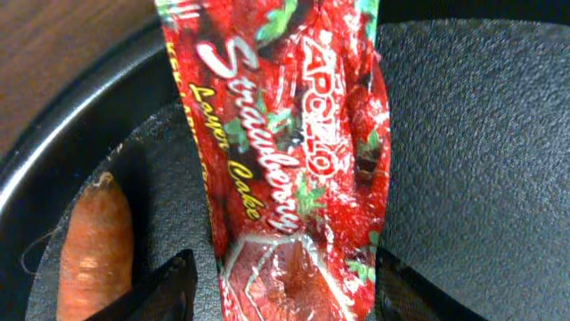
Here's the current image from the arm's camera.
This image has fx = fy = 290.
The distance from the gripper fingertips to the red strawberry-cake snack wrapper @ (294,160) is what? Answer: I estimate 4.0 centimeters.
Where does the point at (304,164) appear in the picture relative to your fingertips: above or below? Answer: In the picture, the point at (304,164) is above the fingertips.
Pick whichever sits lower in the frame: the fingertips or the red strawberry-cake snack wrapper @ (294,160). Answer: The fingertips are lower in the frame.
